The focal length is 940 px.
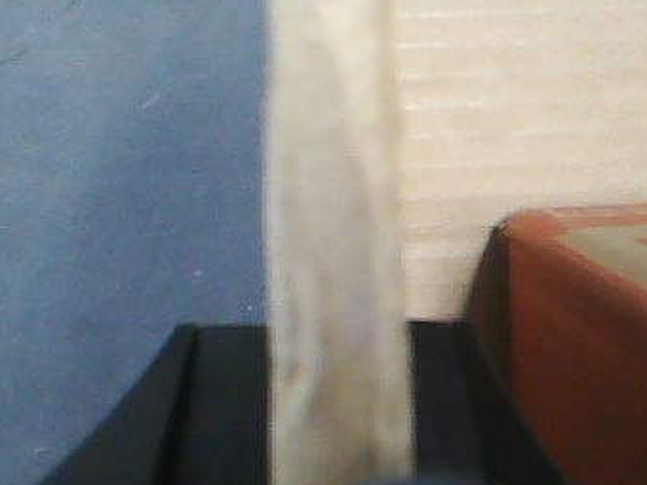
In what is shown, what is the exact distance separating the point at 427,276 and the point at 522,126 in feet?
0.156

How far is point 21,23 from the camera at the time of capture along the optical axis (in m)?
0.675

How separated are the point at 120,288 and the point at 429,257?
13.50 inches

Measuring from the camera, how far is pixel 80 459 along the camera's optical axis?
0.085 m

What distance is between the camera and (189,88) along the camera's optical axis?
650mm

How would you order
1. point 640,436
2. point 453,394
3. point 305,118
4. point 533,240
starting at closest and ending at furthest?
point 305,118 < point 453,394 < point 640,436 < point 533,240

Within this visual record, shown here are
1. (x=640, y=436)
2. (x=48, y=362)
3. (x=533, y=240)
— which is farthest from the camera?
(x=48, y=362)

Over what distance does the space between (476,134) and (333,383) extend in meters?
0.187

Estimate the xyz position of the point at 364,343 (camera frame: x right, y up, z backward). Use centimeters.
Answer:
(0.3, -0.7, -7.2)

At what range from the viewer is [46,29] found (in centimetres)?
67.2

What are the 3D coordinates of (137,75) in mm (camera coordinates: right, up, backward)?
(-132, 118, -654)

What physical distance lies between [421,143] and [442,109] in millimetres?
11

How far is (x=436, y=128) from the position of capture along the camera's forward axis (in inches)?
9.73

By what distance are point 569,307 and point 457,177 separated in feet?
0.204

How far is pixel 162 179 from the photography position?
23.86 inches

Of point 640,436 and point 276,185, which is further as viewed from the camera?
point 640,436

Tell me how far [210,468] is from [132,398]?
0.013 m

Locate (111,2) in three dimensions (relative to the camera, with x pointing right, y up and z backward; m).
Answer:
(-0.160, 0.180, -0.689)

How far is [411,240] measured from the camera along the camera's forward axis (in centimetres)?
25.1

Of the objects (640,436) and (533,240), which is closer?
(640,436)

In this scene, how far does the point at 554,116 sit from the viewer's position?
252 mm

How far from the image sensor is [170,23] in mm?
682
